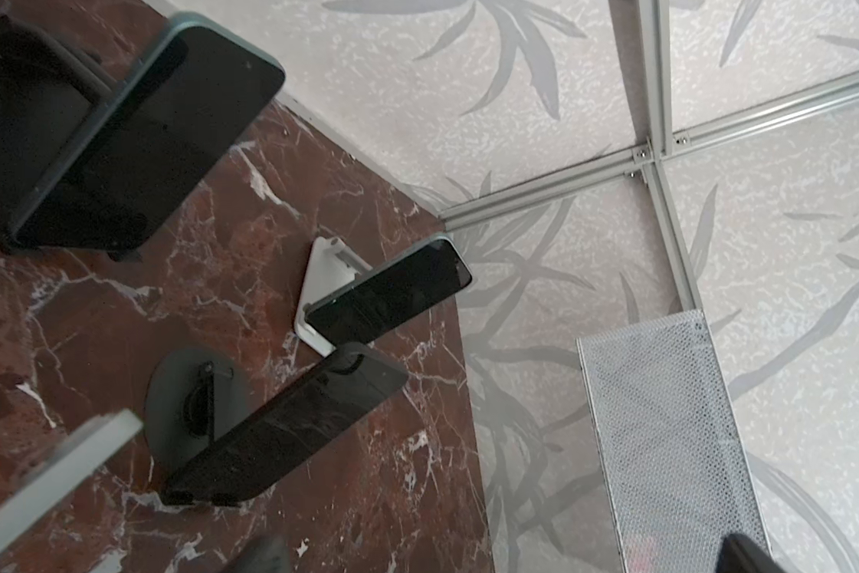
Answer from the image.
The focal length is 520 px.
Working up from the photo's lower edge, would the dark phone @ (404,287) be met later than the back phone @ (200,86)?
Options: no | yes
no
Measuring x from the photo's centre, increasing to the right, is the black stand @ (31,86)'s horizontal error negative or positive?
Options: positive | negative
negative
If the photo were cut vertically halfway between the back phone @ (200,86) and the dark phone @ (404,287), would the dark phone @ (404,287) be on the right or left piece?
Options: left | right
right
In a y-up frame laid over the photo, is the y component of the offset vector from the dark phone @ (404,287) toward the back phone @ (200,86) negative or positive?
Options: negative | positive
positive
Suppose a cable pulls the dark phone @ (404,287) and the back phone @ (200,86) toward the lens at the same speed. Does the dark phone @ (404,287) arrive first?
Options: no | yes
no
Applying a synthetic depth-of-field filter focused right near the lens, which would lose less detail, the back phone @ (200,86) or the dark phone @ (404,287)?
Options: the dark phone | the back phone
the back phone
